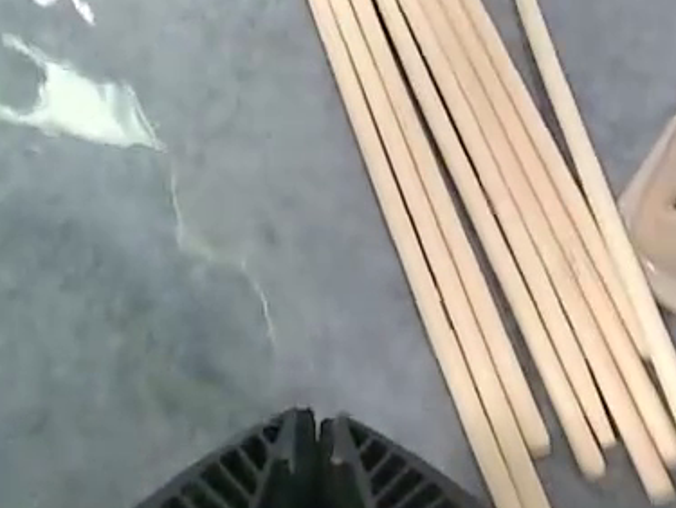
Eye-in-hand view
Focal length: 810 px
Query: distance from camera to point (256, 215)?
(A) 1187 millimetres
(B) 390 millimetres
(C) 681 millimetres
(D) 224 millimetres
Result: D
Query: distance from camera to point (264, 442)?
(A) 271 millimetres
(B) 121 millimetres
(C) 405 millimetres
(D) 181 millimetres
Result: B
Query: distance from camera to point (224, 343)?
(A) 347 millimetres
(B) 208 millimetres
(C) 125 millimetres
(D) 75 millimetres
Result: B
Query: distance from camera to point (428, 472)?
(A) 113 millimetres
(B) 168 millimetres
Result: A
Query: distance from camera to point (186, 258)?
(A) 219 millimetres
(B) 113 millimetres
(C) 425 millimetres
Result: A
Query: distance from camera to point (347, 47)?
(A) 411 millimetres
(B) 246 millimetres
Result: B
